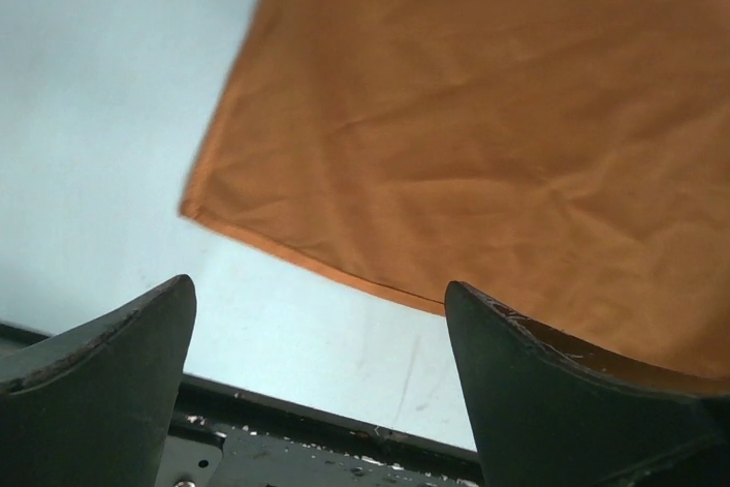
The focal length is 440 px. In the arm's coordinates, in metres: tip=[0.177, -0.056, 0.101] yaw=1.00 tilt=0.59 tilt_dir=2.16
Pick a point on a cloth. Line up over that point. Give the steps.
Cloth: at (494, 140)
Where the gripper would land: (270, 213)
Error right in the image ≈ 0.134 m
Error up in the image ≈ 0.035 m
Image right, in the arm's axes = (cos(yaw), sin(yaw)) = (cos(1.00), sin(1.00)) = (0.540, 0.841)
Image up, in the arm's axes = (-sin(yaw), cos(yaw)) = (-0.841, 0.540)
Move = error right × image right + error up × image up = 0.134 × (0.540, 0.841) + 0.035 × (-0.841, 0.540) = (0.043, 0.132) m
Target = tip + move = (0.177, -0.056) + (0.043, 0.132) = (0.220, 0.076) m
Length of the move = √(0.043² + 0.132²) = 0.139 m
Lined up before moving (within 0.02 m)? 0.139 ≥ 0.02, so no
